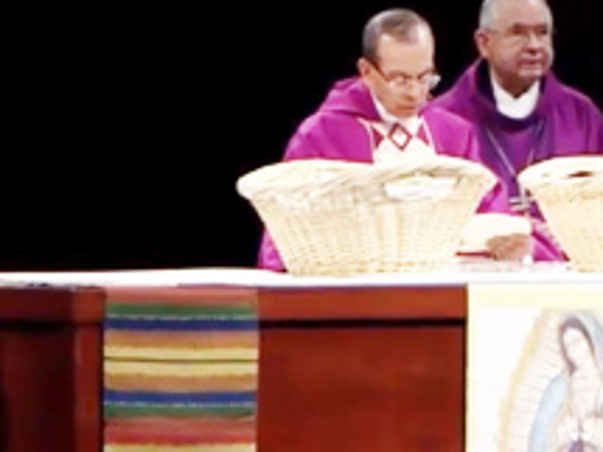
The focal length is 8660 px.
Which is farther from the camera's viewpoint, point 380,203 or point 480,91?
point 480,91

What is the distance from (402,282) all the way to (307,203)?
40 centimetres

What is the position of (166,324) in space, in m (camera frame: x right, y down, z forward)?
(-0.24, 0.18, 15.68)

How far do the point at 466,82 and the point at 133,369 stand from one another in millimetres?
4517

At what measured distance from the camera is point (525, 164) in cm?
1995

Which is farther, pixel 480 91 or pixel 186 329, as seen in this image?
pixel 480 91

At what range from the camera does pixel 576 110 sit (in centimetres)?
2014

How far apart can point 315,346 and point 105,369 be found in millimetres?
460

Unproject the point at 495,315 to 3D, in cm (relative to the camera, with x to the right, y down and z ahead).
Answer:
(36, 17, 1603)

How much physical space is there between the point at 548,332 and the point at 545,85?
13.4 feet

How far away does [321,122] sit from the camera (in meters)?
18.3

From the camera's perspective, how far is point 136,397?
1568cm

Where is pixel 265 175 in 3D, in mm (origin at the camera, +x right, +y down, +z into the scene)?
(-70, -97, 16565)

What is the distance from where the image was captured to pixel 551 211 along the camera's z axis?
16762mm

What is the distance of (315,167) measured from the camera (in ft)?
54.2

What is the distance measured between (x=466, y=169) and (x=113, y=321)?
104 centimetres

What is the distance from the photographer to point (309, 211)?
646 inches

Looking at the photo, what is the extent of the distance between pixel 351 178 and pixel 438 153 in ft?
7.46

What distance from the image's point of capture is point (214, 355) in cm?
1572

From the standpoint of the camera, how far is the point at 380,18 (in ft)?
59.3
